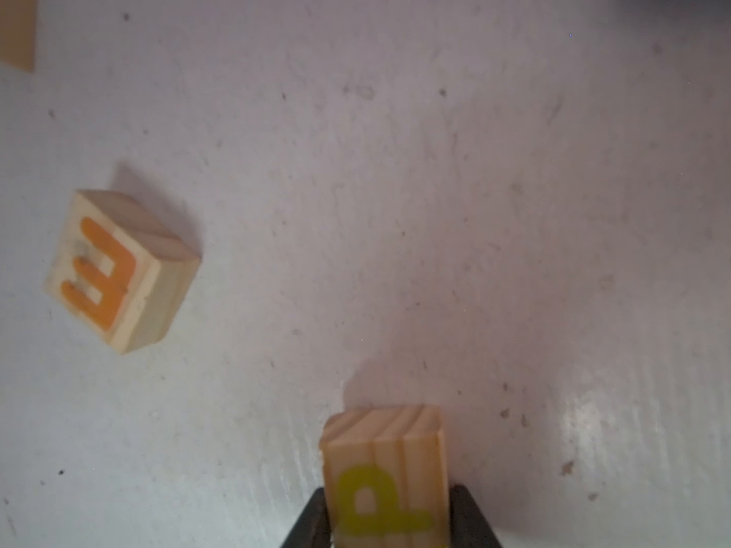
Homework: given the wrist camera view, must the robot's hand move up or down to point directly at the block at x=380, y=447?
Up.
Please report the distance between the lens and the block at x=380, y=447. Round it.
Roughly 8 centimeters.
